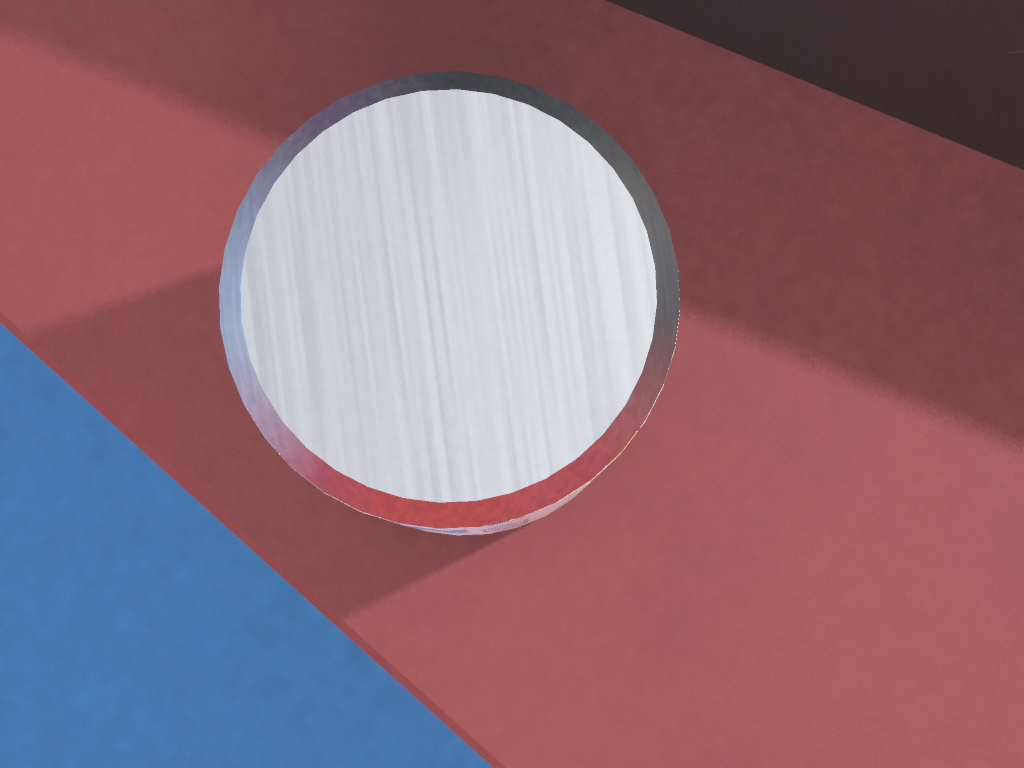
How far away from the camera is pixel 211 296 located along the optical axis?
414 millimetres

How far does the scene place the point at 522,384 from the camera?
0.989 ft

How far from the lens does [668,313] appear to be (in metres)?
0.305

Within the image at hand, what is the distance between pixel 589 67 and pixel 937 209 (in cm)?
8.2

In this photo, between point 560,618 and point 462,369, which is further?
point 560,618

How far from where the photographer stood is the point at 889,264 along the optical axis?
16.31 inches

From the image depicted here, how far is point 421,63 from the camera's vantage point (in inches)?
16.47

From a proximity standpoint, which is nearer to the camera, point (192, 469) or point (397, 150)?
point (397, 150)

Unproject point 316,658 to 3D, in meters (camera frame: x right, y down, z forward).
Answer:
(-0.122, 0.172, 1.198)

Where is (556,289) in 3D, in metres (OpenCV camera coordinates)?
(0.007, -0.015, 0.303)

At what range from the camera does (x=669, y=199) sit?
41.6cm

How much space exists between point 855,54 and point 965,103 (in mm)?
25

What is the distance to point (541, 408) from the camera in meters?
0.301

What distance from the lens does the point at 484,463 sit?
0.300m

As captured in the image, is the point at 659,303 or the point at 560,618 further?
the point at 560,618

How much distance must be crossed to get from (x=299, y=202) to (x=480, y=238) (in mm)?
29

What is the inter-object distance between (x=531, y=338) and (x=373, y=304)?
1.01 inches
